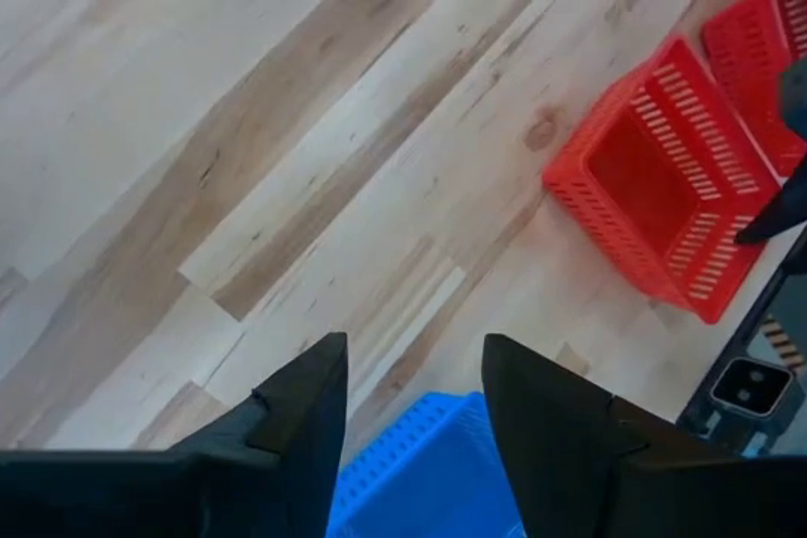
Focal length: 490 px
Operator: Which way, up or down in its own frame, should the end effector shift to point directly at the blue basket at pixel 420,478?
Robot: Shift down.
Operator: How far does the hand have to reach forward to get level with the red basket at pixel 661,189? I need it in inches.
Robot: The red basket at pixel 661,189 is 10.6 inches ahead.
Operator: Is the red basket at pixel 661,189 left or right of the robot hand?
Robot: Should be right.
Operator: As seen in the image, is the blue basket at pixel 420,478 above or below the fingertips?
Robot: The blue basket at pixel 420,478 appears below the fingertips in the image.
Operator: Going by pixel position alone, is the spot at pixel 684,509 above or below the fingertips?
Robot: In the photo, the spot at pixel 684,509 is below the fingertips.
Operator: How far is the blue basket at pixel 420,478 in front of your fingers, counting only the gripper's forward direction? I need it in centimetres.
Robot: Approximately 15.4 centimetres.
